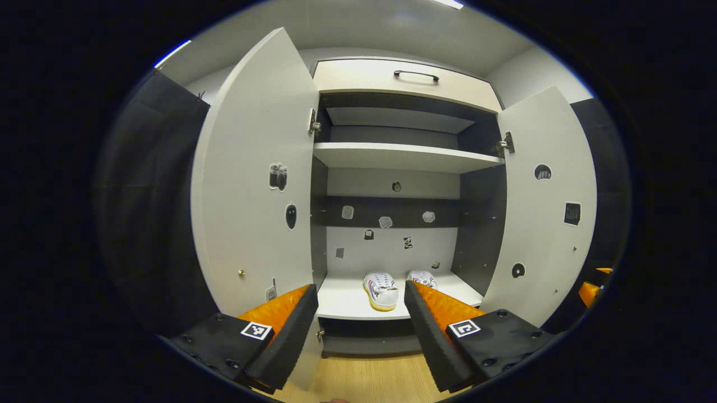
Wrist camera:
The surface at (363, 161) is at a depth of 49 cm.
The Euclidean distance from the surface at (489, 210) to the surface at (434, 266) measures 33 cm.
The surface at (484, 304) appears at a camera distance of 35 cm.
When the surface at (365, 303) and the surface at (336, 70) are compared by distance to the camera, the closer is the surface at (336, 70).
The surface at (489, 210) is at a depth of 44 cm.
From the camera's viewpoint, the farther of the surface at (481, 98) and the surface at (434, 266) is the surface at (434, 266).
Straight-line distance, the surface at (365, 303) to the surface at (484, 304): 36 cm.
